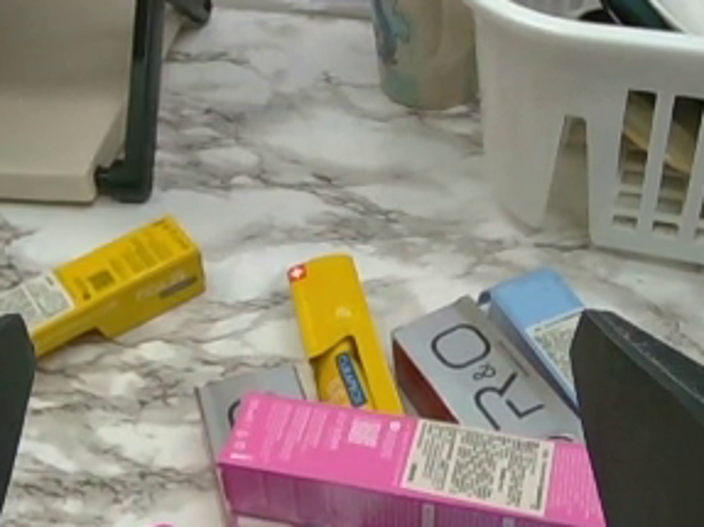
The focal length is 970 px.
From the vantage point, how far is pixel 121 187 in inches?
23.69

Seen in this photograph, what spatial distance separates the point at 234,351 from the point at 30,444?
4.45 inches

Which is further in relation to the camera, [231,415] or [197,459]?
[197,459]

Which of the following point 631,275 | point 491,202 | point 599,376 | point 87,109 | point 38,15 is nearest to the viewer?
point 599,376

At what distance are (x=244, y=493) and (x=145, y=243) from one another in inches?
7.37

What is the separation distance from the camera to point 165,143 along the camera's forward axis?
657mm

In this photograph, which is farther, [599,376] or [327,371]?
[327,371]

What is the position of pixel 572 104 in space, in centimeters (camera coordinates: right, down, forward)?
(11.0, -8.0, 47.8)

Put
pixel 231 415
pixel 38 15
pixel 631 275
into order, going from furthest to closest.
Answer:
pixel 38 15, pixel 631 275, pixel 231 415

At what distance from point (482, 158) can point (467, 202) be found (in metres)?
0.045

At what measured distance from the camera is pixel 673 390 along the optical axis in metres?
0.108

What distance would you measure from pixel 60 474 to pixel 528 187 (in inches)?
11.53

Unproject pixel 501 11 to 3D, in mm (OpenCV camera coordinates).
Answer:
(71, -120, 451)

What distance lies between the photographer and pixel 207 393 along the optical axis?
45.3cm

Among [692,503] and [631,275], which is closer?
[692,503]

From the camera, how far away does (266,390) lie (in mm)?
449

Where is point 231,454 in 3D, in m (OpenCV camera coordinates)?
(-0.048, 0.075, 0.387)

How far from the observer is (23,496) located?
1.519 feet

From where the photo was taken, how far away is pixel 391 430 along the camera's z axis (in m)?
0.390

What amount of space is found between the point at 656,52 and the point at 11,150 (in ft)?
1.321

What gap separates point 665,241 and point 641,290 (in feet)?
0.099

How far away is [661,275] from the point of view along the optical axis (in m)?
0.544

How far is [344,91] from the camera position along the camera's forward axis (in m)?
0.691
